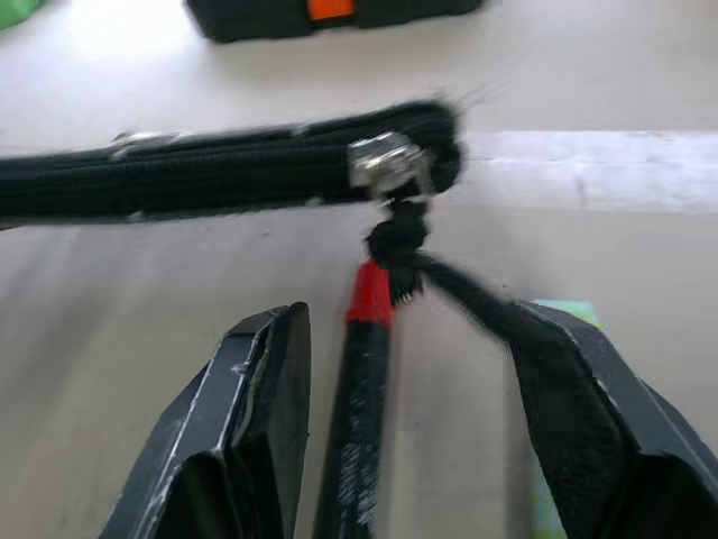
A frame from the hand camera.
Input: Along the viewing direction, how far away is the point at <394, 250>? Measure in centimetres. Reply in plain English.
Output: The z-distance from the camera to the point at <394, 250> is 11.1 cm.
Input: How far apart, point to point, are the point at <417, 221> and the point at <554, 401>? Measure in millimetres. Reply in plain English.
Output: Straight-line distance, the point at <417, 221> to the point at <554, 401>: 51 mm.
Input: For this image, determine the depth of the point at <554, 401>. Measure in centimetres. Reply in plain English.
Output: The camera is separated from the point at <554, 401> by 7.3 cm.
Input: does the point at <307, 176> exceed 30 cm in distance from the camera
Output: no
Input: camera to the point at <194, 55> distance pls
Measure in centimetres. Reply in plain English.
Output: Looking through the camera, the point at <194, 55> is about 32.4 cm away.
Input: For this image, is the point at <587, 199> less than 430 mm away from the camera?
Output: yes
